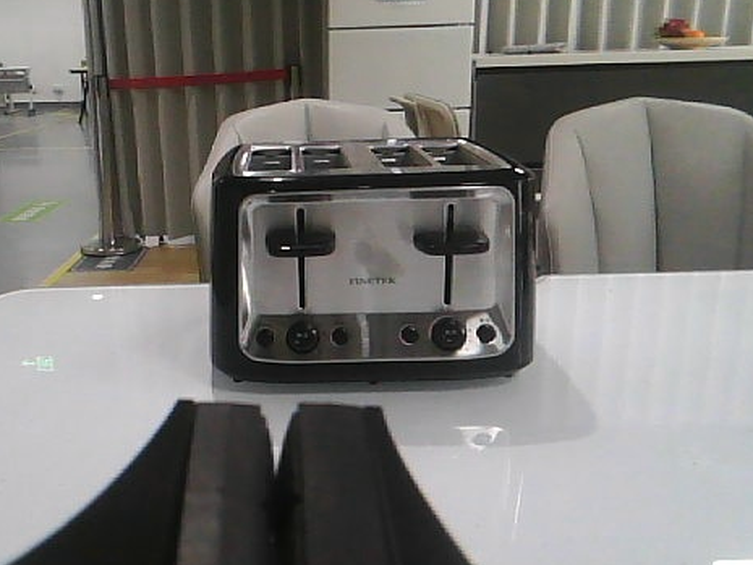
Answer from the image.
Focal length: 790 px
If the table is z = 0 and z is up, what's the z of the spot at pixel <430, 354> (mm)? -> 35 millimetres
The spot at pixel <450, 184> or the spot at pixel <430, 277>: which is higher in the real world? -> The spot at pixel <450, 184>
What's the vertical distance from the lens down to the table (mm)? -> 270 millimetres
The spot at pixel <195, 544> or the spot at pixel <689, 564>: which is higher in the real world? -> The spot at pixel <195, 544>
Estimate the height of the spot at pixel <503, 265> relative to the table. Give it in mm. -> 103 millimetres
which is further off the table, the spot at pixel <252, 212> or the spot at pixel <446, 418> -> The spot at pixel <252, 212>
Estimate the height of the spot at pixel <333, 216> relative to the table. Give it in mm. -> 145 millimetres
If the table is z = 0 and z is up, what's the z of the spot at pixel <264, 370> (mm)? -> 23 millimetres
